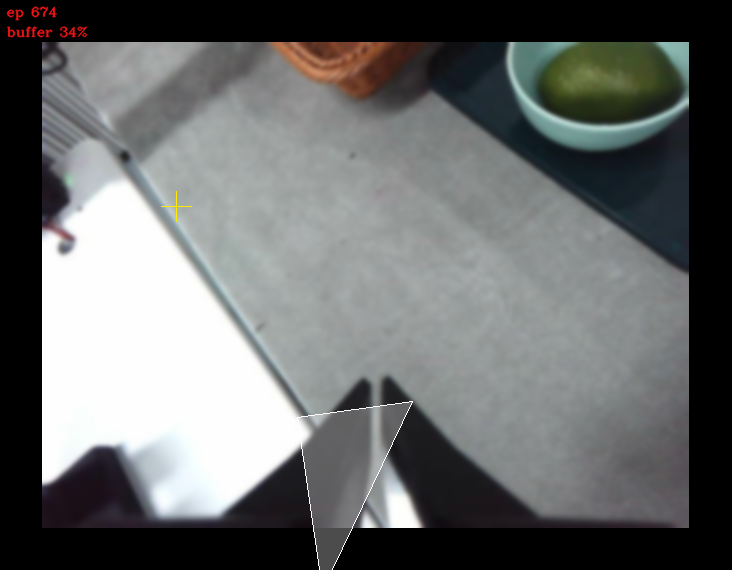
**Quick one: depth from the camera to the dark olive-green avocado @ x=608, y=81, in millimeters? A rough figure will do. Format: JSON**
{"result_mm": 279}

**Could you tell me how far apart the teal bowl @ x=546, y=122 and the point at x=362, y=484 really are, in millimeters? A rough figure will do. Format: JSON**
{"result_mm": 256}

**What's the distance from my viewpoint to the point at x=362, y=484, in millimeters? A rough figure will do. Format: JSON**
{"result_mm": 104}

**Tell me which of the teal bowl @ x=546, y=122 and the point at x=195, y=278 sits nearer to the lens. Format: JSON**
{"result": "teal bowl @ x=546, y=122"}

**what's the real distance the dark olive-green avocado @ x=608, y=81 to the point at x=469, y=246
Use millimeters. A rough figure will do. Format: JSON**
{"result_mm": 130}

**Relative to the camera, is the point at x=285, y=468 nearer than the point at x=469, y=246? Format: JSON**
{"result": true}

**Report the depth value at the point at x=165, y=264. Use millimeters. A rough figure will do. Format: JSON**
{"result_mm": 392}

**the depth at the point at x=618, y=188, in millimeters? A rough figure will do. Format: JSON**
{"result_mm": 308}

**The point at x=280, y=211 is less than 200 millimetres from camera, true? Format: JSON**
{"result": false}

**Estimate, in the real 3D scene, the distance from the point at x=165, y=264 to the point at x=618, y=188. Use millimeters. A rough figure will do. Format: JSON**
{"result_mm": 356}

